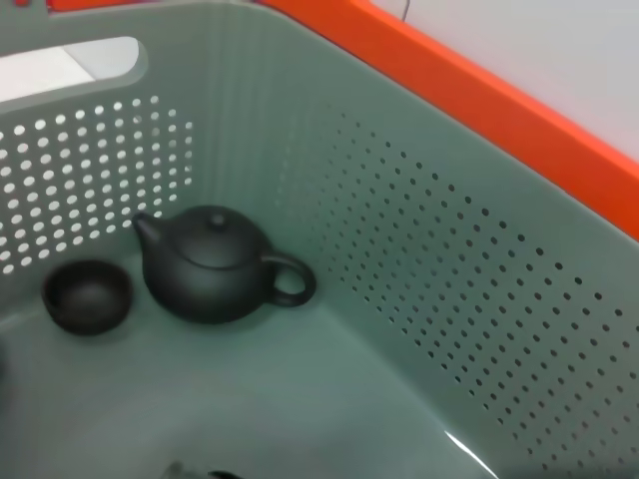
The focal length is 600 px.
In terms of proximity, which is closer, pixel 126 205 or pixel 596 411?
pixel 596 411

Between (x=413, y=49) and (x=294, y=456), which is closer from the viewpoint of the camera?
(x=413, y=49)

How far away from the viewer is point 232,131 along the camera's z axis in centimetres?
36.7

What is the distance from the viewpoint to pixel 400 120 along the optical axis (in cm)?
29.6

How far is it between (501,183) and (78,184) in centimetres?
22.3

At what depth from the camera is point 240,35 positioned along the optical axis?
0.326 meters

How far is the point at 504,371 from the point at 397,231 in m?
0.092

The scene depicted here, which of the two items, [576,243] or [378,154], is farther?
[378,154]

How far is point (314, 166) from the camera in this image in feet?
1.157

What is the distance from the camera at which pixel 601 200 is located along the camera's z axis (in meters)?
0.244

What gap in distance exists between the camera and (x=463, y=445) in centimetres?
35.3

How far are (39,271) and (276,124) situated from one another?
0.161 m

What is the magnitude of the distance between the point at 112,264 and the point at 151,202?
1.77 inches

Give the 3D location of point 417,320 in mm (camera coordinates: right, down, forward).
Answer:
(53, 46, 347)

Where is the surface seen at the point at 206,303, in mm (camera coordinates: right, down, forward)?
(-70, 37, 355)

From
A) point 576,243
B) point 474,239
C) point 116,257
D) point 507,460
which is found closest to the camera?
point 576,243

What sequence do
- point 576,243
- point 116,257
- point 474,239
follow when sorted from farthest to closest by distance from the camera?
point 116,257 → point 474,239 → point 576,243

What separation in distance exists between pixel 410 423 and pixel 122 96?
24.4 centimetres

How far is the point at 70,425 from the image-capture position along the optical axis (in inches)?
12.43

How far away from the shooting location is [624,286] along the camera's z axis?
24.8 centimetres

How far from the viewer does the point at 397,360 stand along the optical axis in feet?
1.227

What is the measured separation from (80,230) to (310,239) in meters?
0.137

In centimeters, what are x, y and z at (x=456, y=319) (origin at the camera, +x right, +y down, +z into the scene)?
(7.0, 4.2, 32.5)
